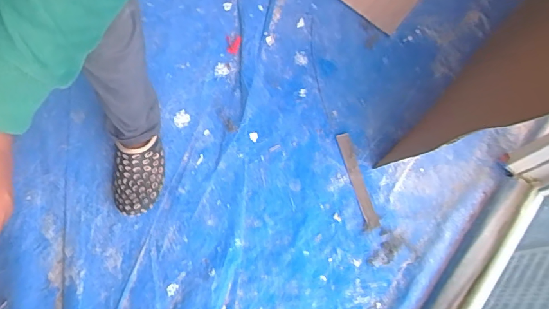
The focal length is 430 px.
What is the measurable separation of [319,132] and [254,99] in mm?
179

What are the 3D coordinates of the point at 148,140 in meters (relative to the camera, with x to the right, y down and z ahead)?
(-0.285, -0.031, 0.946)

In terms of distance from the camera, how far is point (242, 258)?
36.86 inches

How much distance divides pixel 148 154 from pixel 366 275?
55.3 cm

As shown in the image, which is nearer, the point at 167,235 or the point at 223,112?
the point at 167,235

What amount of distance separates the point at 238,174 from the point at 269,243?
176 mm

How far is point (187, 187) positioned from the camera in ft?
3.214

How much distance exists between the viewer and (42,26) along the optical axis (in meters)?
0.283

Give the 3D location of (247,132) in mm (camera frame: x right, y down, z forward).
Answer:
(-67, -54, 1035)

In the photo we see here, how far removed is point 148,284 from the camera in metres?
0.908

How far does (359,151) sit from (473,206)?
0.280m

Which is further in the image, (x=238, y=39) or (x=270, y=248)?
(x=238, y=39)

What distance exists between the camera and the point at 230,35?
1129 mm

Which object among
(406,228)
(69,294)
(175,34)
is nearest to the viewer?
(69,294)

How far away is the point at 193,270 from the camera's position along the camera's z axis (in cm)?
91.8

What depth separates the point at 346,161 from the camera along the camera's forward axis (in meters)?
1.035

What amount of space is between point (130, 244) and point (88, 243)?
94 millimetres

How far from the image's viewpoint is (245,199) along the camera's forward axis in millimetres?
985

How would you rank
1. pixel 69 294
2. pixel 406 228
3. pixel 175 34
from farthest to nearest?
pixel 175 34
pixel 406 228
pixel 69 294

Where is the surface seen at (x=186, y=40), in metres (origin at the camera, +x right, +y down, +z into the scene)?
(-0.235, -0.301, 1.124)

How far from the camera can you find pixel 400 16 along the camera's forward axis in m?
1.167

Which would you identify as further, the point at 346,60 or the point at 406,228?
the point at 346,60

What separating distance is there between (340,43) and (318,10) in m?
0.120
